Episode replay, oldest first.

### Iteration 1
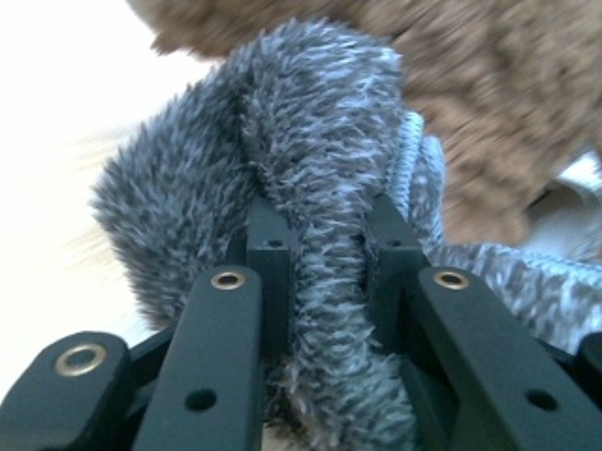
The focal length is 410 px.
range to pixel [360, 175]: 0.10 meters

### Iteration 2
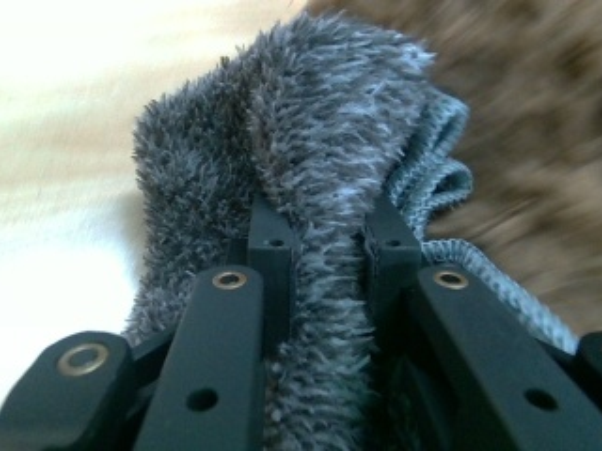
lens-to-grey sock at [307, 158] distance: 0.09 meters
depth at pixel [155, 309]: 0.10 meters
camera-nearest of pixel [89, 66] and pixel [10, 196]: pixel [10, 196]
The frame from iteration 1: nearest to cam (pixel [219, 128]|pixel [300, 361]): pixel [300, 361]

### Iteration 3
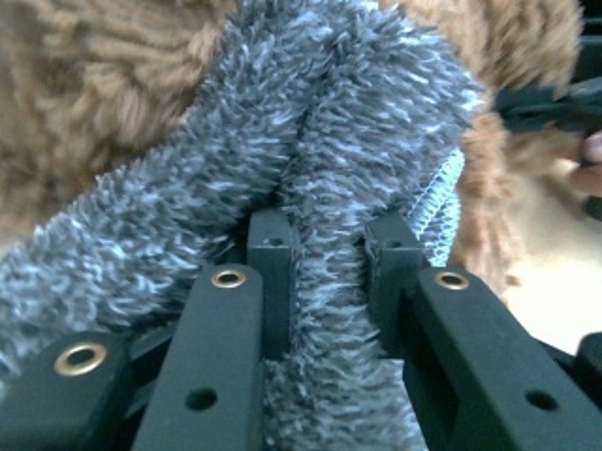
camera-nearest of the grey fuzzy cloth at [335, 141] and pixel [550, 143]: the grey fuzzy cloth at [335, 141]
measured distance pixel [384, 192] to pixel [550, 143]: 0.17 meters
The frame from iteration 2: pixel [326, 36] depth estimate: 0.10 meters

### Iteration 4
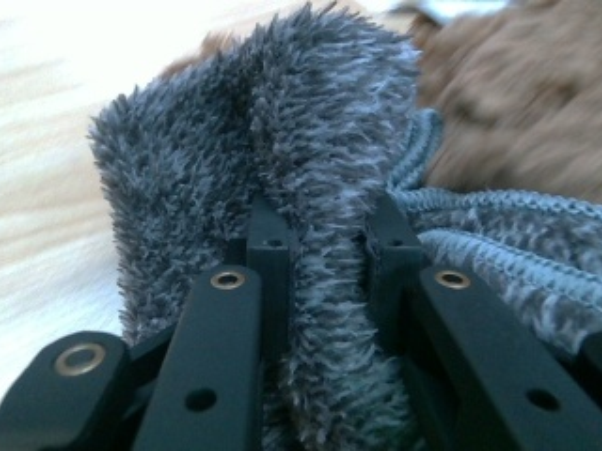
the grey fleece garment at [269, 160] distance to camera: 0.10 meters
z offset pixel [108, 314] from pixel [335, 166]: 0.05 meters

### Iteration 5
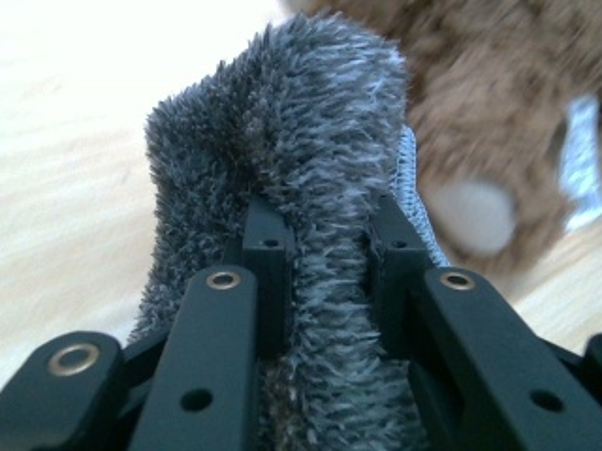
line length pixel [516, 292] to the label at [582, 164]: 0.09 meters
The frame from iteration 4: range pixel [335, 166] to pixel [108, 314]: 0.10 meters
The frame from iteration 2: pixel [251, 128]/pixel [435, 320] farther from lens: pixel [251, 128]
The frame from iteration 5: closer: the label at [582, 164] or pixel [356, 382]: pixel [356, 382]
